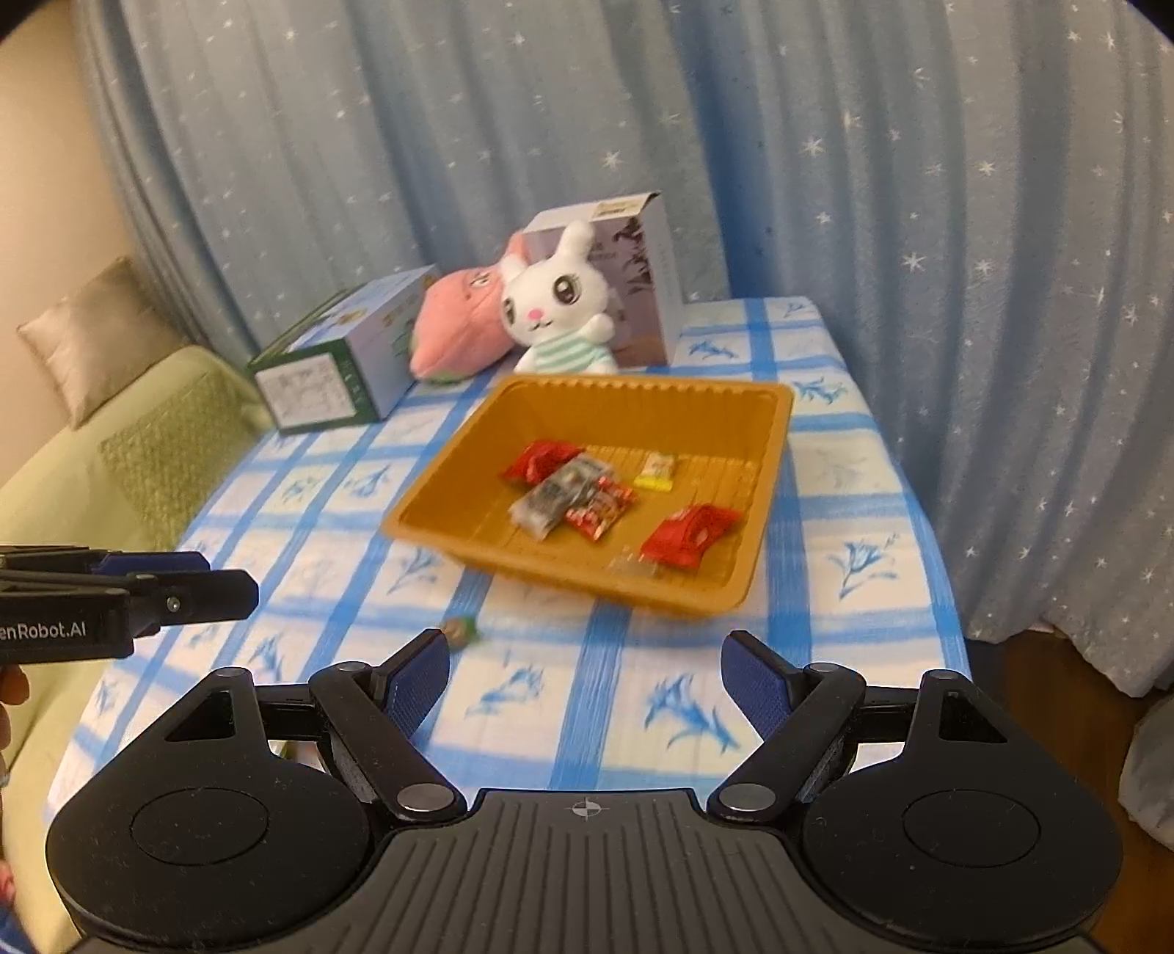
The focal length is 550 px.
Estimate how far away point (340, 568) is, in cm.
48.1
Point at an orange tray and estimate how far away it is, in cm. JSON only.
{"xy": [723, 432], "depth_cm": 44.5}
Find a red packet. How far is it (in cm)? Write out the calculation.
Position in the image: (690, 531)
Edges: (670, 517), (706, 549)
Apparent size = √((706 − 670)² + (549 − 517)²) = 48 px
Actual size ≈ 3.4 cm
Distance from the camera = focal length × actual size ÷ apparent size = 550 × 3.4 ÷ 48 = 39.0 cm
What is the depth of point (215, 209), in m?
1.022
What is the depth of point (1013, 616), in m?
0.870
